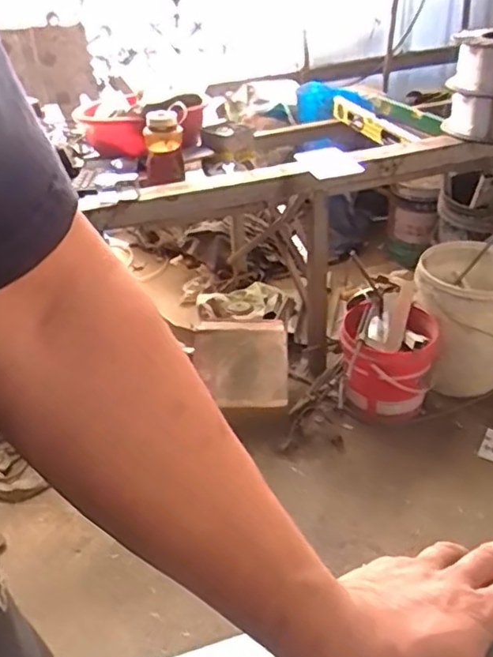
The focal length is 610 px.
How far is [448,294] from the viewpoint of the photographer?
5.170 ft

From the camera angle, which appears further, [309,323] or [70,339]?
[309,323]

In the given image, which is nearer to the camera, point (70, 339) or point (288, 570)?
point (70, 339)

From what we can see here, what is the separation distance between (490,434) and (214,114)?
5.206ft

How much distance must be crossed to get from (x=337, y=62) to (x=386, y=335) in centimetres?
162.6

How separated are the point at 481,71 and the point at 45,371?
4.398 feet

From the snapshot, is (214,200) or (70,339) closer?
(70,339)

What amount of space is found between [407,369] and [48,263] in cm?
134.0

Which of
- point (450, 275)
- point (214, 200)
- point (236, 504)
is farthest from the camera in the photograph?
point (450, 275)

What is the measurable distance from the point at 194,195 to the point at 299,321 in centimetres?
68.4

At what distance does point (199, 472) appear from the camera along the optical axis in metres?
0.29

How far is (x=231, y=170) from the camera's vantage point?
5.048 ft

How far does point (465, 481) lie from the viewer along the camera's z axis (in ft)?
4.99

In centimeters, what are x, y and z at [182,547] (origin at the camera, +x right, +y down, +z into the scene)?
(-3.1, 10.7, 29.3)

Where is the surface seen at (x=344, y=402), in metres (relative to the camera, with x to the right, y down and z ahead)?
(0.277, 0.210, 1.720)

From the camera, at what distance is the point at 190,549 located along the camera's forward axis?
29.3 centimetres

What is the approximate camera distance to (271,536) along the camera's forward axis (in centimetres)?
30.9

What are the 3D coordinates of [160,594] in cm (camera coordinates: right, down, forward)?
(-18.8, 58.4, 131.9)

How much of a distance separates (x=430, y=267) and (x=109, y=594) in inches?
47.59

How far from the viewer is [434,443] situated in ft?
5.25

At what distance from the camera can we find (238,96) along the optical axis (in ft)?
7.63

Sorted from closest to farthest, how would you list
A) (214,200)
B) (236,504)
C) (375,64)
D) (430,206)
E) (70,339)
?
(70,339) → (236,504) → (214,200) → (430,206) → (375,64)

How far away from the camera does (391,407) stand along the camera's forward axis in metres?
1.64
